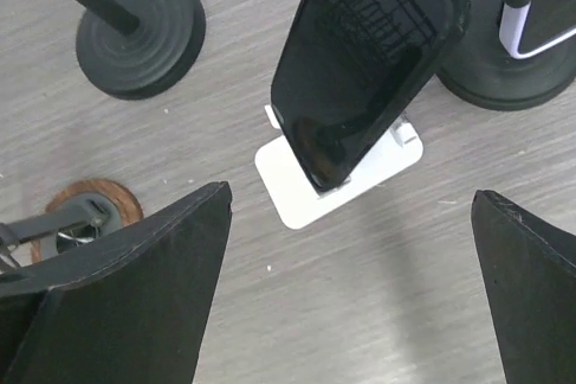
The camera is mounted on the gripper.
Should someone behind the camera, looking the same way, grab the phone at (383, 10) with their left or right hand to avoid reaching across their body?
Right
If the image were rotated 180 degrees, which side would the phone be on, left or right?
Left
